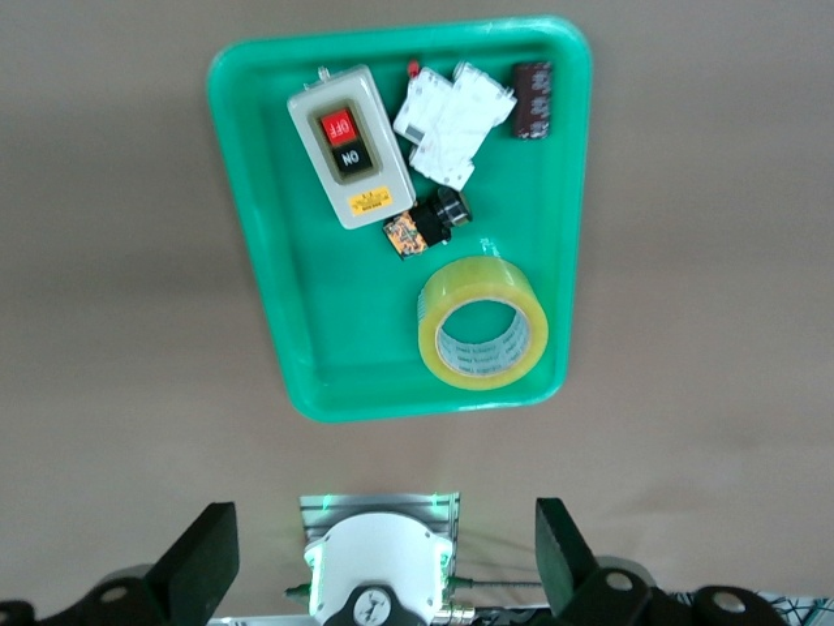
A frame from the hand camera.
How much up or down, in gripper terms, separates the jaws' aim from the green tray @ x=340, y=292? Measure in cm. Roughly is fine. 6 up
How far do the fingertips need to slide left or right to match up with the tape @ x=493, y=364? Measure in cm. Roughly is fine. 8 to the right
How much does the wrist need to advance for the fingertips to be even with the green tray @ x=340, y=292? Measure in cm. Roughly is fine. 30
